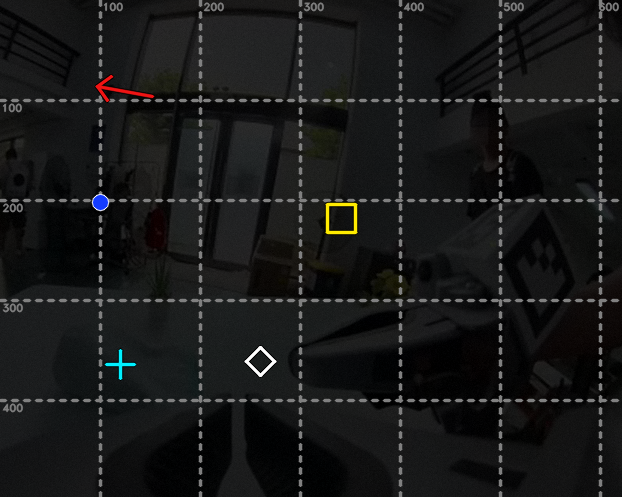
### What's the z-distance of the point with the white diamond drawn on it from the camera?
0.36 meters

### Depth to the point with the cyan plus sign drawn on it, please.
0.19 meters

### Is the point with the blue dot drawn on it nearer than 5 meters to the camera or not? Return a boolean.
True

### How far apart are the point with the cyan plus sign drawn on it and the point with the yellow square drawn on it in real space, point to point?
3.03 meters

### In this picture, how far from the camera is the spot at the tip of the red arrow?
2.24 meters

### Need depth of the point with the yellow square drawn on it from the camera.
3.11 meters

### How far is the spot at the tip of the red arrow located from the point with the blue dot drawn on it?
1.97 meters

